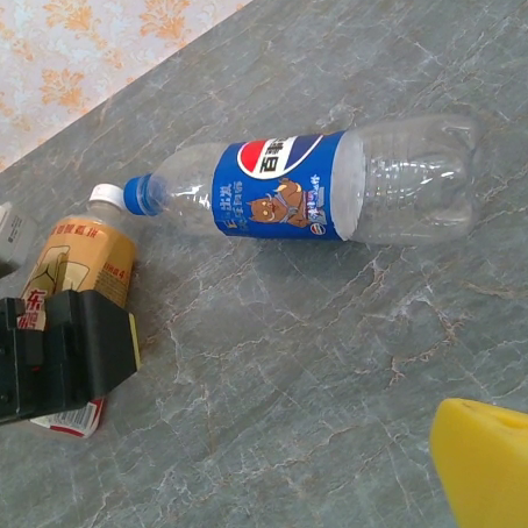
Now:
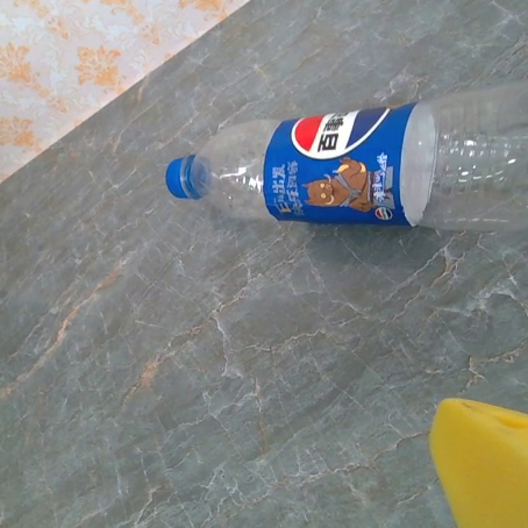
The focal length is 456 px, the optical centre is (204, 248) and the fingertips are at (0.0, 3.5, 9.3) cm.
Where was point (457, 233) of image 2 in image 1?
[384, 247]
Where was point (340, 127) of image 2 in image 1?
[279, 151]
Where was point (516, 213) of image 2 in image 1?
[433, 229]
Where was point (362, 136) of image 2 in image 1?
[298, 159]
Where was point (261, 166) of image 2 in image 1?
[210, 186]
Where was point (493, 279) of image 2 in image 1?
[413, 288]
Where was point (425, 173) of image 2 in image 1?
[353, 193]
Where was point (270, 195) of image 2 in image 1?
[218, 212]
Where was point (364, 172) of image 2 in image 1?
[300, 192]
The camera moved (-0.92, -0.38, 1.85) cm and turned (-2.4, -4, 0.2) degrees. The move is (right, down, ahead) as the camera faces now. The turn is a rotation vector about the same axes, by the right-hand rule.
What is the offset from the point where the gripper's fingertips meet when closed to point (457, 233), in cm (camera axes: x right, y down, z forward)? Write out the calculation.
Same point in image 1: (384, 247)
Lens distortion: small
Corrected for the turn = (384, 247) rotated by (2.4, 4, -0.2) degrees = (422, 227)
Disparity in x = 422 - 457 = -35 px
Pixels from centre = 422 - 204 = 218 px
Depth = (focal length × move right - pixels from centre × move ahead) / disparity = (456 × (-0.92) - 218 × 1.85) / (-35) = (-419.52 - 403.3) / (-35) = -822.82 / (-35) = 23.5 cm
Right of the camera ≈ 13.2 cm
Down from the camera ≈ -0.8 cm
From the fingertips = (right, down, depth) - fingertips = (13.2, -0.8, 23.5) - (0.0, 3.5, 9.3) = (13.2, -4.3, 14.2) cm
Between the fingers? no
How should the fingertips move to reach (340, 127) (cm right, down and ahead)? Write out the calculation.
Same point in image 1: (279, 151)
Lens distortion: small
Corrected for the turn = (279, 151) rotated by (2.4, 4, -0.2) degrees = (313, 129)
Disparity in x = 313 - 340 = -27 px
Pixels from centre = 313 - 204 = 109 px
Depth = (focal length × move right - pixels from centre × move ahead) / disparity = (456 × (-0.92) - 109 × 1.85) / (-27) = (-419.52 - 201.65) / (-27) = -621.17 / (-27) = 23.0 cm
Right of the camera = (x - centre x) × depth / focal length = (340 - 204) × 23.0 / 456 = 6.9 cm
Down from the camera = (y - centre y) × depth / focal length = (127 - 248) × 23.0 / 456 = -6.1 cm
From the fingertips = (right, down, depth) - fingertips = (6.9, -6.1, 23.0) - (0.0, 3.5, 9.3) = (6.9, -9.6, 13.7) cm
Between the fingers? no
